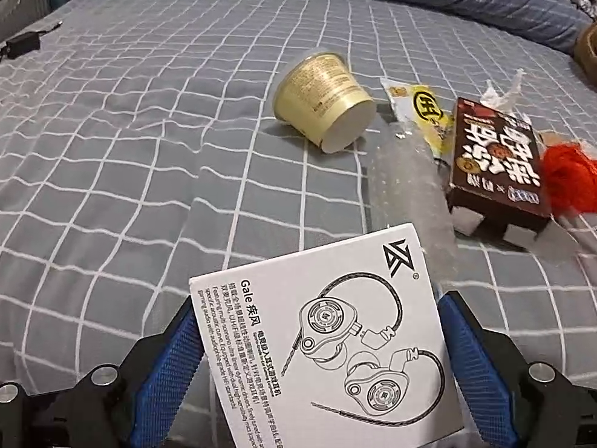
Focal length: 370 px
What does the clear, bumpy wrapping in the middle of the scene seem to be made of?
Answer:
It seems to be made of thin, see-through plastic.
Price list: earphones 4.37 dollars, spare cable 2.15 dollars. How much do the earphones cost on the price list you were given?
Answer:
The earphones cost 4.37 dollars.
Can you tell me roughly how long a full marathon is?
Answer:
A full marathon is about 42.2 kilometres long.
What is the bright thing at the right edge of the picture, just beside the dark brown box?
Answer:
It is something bright red that looks like a bundle of crumpled or stringy material.
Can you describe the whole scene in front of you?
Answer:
I see a grey fabric surface with a white grid pattern, which looks like a bed. A white earphone box is close to my gripper, and farther back there are a yellow tub lying on its side, a dark brown box, some plastic packaging and something bright red. My gripper's fingers show at the bottom left and bottom right.
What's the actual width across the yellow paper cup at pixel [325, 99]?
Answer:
around 7.0 cm
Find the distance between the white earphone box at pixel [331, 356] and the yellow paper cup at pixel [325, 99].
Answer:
around 24.4 cm
